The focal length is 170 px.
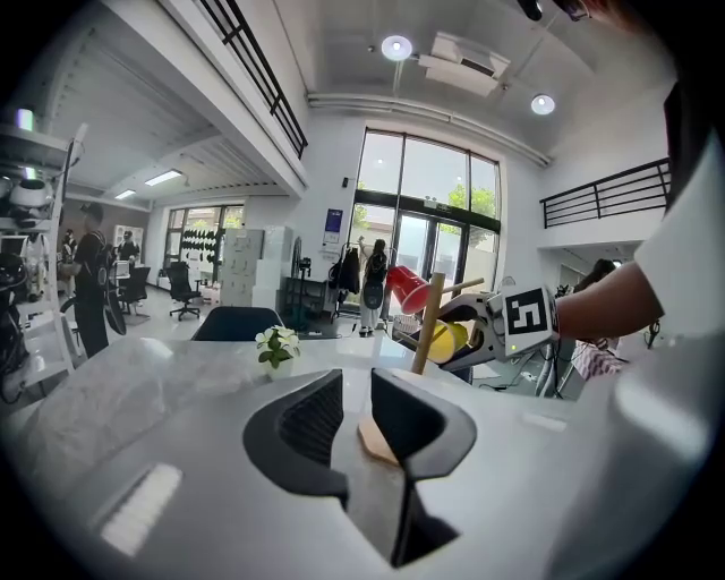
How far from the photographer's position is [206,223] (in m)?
3.41

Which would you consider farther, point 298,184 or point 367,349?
point 298,184

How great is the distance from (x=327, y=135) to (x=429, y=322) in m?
4.40

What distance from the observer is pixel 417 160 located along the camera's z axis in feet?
10.69

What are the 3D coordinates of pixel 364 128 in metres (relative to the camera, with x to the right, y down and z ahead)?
(0.157, -3.497, 2.993)

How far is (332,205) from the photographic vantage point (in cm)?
313.0

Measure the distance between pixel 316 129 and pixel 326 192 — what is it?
1.67 m

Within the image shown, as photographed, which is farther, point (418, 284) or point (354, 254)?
point (354, 254)

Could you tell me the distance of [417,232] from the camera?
343.0cm

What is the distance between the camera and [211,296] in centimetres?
321.7

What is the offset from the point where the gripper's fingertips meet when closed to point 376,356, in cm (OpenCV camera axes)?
(6.7, 22.0, 51.7)

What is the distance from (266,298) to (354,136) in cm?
380.0

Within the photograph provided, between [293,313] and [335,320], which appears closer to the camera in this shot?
[293,313]

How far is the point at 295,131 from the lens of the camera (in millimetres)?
2484

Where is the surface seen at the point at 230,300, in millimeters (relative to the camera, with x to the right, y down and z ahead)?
(-2500, 301, 2916)

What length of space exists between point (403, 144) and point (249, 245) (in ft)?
13.06

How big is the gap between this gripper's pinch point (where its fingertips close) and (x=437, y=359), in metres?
0.22

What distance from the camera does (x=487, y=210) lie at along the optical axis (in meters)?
3.33

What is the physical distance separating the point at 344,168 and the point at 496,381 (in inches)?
170.43

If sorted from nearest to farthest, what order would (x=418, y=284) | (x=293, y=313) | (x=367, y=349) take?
(x=418, y=284), (x=367, y=349), (x=293, y=313)

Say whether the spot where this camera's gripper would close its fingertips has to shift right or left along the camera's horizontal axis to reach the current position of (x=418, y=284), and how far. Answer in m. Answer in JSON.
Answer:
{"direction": "right", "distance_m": 0.092}

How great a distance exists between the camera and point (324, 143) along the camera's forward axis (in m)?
3.01

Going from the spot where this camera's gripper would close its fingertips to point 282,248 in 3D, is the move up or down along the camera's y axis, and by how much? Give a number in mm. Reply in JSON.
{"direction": "up", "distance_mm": 717}

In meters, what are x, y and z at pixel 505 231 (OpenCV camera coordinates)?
(3.419, -1.244, 3.098)

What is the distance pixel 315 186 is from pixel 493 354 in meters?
3.72

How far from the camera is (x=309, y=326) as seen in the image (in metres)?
2.70

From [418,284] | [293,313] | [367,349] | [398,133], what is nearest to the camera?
[418,284]
